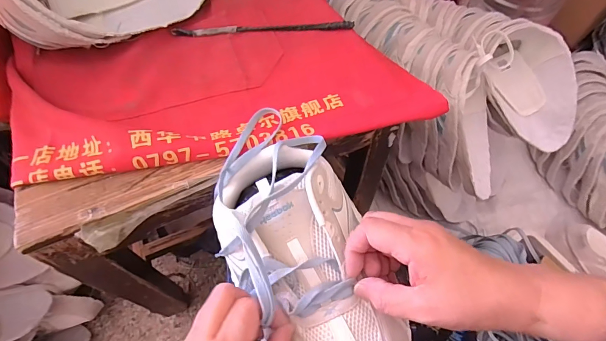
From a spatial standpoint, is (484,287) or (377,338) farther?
(377,338)

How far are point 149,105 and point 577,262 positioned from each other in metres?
0.88

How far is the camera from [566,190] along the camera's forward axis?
0.83 meters

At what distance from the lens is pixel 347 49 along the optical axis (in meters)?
0.44

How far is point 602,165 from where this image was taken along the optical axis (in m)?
0.76

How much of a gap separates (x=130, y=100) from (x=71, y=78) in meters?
0.08

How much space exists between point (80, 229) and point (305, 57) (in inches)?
12.07

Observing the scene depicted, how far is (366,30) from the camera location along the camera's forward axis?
61.3cm

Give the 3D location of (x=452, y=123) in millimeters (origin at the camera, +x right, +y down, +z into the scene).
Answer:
(238, -74, 559)

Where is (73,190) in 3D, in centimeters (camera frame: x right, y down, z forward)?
(-22.9, 2.0, 35.1)

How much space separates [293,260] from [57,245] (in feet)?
0.77

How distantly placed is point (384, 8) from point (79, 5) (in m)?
0.46

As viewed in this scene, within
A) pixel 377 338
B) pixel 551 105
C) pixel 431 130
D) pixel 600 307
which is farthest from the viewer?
pixel 551 105

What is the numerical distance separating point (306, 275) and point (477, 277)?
0.430ft

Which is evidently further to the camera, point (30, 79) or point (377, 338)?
point (30, 79)

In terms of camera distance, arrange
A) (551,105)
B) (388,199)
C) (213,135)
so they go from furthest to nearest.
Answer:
1. (388,199)
2. (551,105)
3. (213,135)

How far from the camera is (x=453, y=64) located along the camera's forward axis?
560 mm

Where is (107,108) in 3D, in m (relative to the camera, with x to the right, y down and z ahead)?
(-0.211, -0.067, 0.380)

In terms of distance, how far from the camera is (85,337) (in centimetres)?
67.1

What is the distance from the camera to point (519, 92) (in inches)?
26.94

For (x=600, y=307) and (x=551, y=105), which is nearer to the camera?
(x=600, y=307)

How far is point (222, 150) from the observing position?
35.7 centimetres

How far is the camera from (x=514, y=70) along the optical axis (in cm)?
68.1
